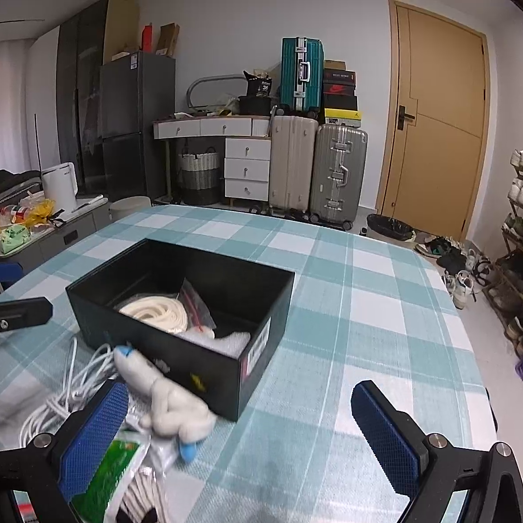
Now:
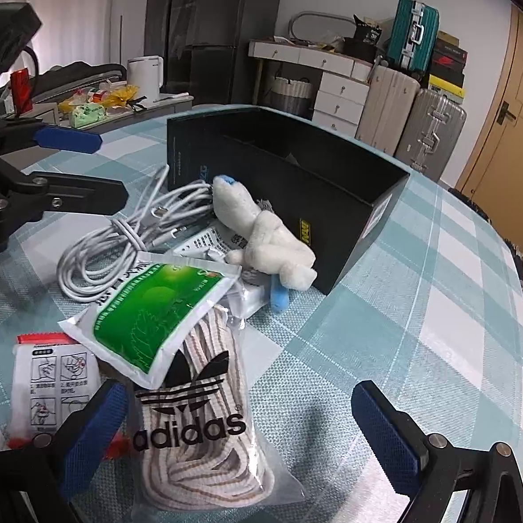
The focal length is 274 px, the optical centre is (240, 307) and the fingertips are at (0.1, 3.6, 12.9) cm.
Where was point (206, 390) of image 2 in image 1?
out of view
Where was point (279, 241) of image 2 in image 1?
[174, 404]
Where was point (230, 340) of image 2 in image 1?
[156, 495]
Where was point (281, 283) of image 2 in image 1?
[182, 441]
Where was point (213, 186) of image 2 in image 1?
[114, 359]
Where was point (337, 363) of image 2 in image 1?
[254, 481]
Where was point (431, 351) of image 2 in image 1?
[350, 435]
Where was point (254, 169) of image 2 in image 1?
[146, 334]
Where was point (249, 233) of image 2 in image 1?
[151, 400]
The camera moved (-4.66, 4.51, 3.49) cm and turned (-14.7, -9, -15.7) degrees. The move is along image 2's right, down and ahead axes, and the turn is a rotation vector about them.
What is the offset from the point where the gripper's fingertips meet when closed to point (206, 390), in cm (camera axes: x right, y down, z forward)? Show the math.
In image 1: out of view, so can't triangulate
Estimated depth ≈ 10.5 cm
Right of the camera = (x - centre x) * depth / focal length = (206 - 240) * 10.5 / 274 = -1.3 cm
Down from the camera = (y - centre y) * depth / focal length = (390 - 307) * 10.5 / 274 = 3.2 cm
From the fingertips = (right, down, depth) - fingertips = (-1.3, 3.2, 10.5) - (0.1, 3.6, 12.9) = (-1.4, -0.4, -2.4) cm
Between the fingers? yes
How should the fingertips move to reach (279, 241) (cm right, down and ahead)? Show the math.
In image 1: (174, 404)
Lens distortion: too large to triangulate
Estimated depth ≈ 14.4 cm
Right of the camera = (x - centre x) * depth / focal length = (279 - 240) * 14.4 / 274 = 2.0 cm
Down from the camera = (y - centre y) * depth / focal length = (241 - 307) * 14.4 / 274 = -3.5 cm
From the fingertips = (right, down, depth) - fingertips = (2.0, -3.5, 14.4) - (0.1, 3.6, 12.9) = (1.9, -7.1, 1.5) cm
Between the fingers? no
